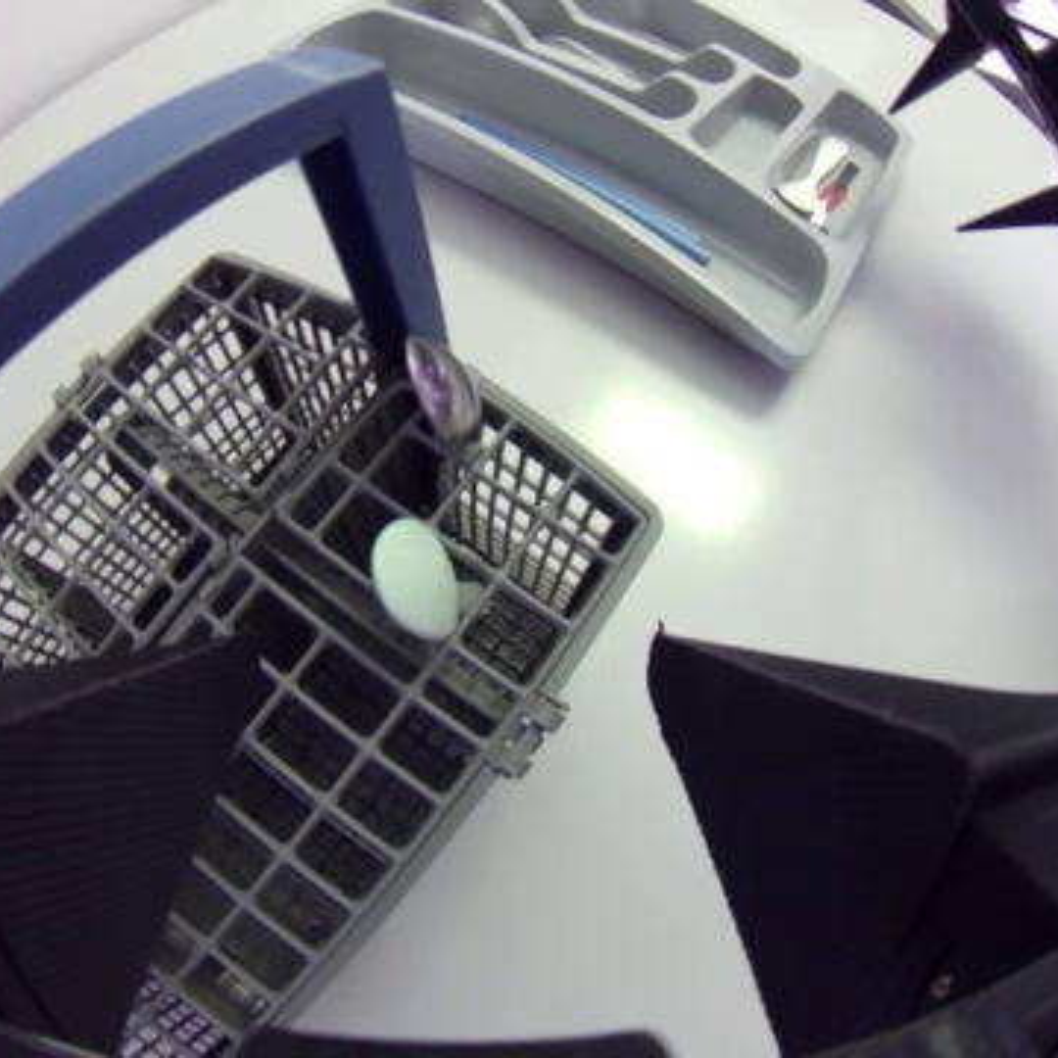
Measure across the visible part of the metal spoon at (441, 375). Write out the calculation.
Actual size ≈ 2.2 cm
Edge pixels: (429, 338), (464, 442)
Size in pixels = √((464 − 429)² + (442 − 338)²) = 110 px
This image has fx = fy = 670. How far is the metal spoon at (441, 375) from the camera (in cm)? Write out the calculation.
Distance from the camera = focal length × actual size ÷ size in pixels = 670 × 2.2 ÷ 110 = 13.4 cm
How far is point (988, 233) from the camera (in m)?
0.35
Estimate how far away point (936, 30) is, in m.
0.53
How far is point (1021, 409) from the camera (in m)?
0.29
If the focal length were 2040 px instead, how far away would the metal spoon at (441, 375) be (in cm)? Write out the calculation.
Distance from the camera = focal length × actual size ÷ size in pixels = 2040 × 2.2 ÷ 110 = 40.8 cm
